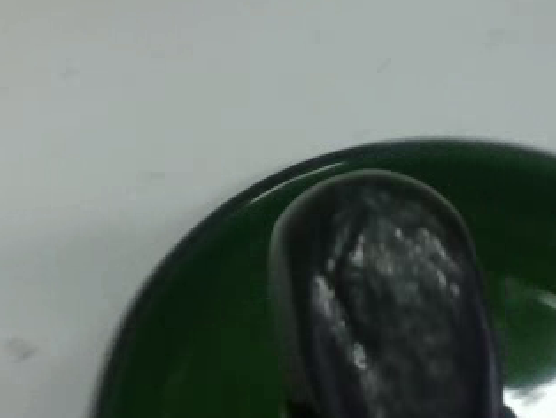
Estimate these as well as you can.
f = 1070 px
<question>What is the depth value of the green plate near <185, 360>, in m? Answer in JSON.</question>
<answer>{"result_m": 0.356}</answer>
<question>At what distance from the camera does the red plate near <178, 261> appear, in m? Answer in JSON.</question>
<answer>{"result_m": null}</answer>
